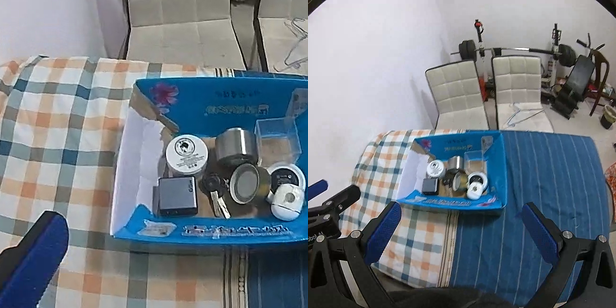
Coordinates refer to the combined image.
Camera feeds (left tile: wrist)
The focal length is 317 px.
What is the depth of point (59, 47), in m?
0.919
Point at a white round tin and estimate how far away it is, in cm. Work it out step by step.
Position in the image: (187, 154)
Edge pixels: (165, 155), (207, 155)
Apparent span = 207 - 165 = 42 px
Physical span ≈ 6.5 cm
Distance from the camera = focal length · physical span / apparent span = 317 · 6.5 / 42 = 49.1 cm
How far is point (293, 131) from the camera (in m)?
0.534
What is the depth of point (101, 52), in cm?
129.3
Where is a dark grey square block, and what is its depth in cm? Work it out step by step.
Position in the image: (177, 196)
Edge pixels: (176, 177), (178, 215)
Apparent span = √((178 - 176)² + (215 - 177)²) = 38 px
Physical span ≈ 5.8 cm
Distance from the camera = focal length · physical span / apparent span = 317 · 5.8 / 38 = 48.4 cm
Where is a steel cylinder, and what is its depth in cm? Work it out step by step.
Position in the image: (234, 144)
Edge pixels: (215, 149), (256, 144)
Apparent span = √((256 - 215)² + (149 - 144)²) = 41 px
Physical span ≈ 6.5 cm
Distance from the camera = focal length · physical span / apparent span = 317 · 6.5 / 41 = 50.3 cm
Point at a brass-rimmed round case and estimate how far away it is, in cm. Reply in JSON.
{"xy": [247, 184], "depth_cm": 46.7}
